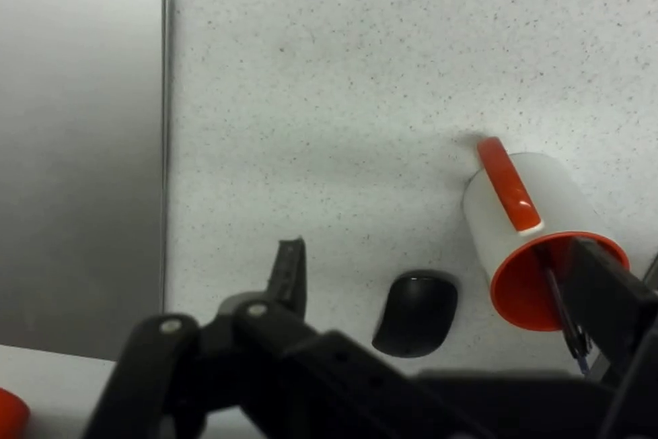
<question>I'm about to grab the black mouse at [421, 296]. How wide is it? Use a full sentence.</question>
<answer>The black mouse at [421, 296] measures 6.2 centimeters across.</answer>
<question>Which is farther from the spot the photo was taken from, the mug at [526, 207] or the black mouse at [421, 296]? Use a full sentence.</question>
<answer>As for the mug at [526, 207] and the black mouse at [421, 296], the farther away is the black mouse.</answer>
